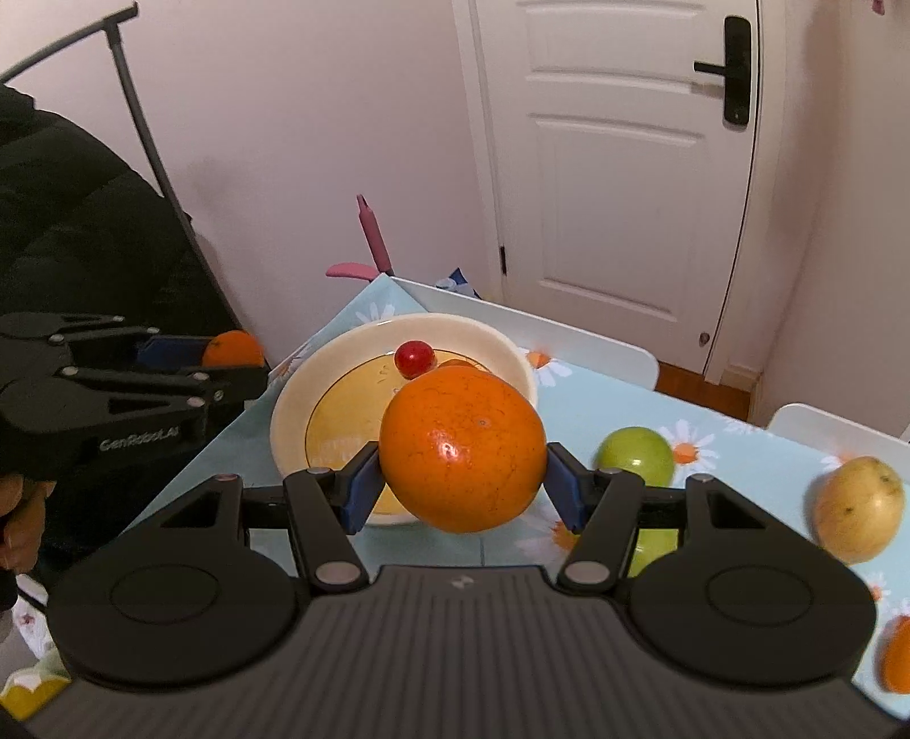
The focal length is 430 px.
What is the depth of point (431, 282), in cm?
128.8
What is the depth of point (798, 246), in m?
0.82
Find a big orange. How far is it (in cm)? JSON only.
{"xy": [462, 445], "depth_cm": 11.4}
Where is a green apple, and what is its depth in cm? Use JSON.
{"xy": [640, 450], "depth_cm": 23.0}
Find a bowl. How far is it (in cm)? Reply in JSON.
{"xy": [342, 388], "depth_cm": 36.0}
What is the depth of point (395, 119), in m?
0.94
